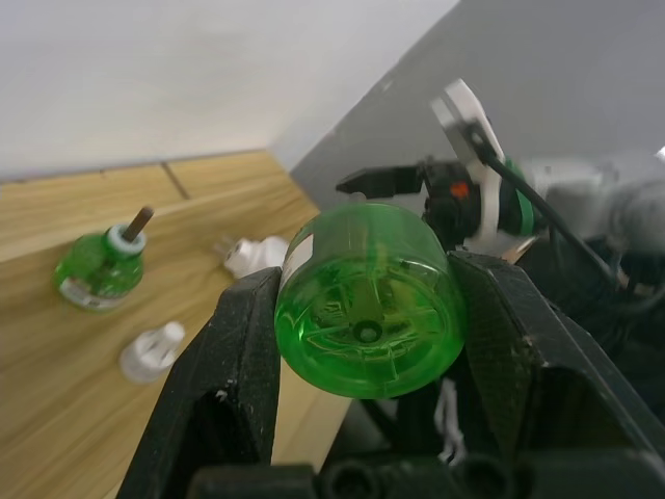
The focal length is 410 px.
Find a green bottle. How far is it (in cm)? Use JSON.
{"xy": [368, 300], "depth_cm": 9.2}
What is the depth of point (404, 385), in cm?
10.0
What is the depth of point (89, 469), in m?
0.209
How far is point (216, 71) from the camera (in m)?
0.347
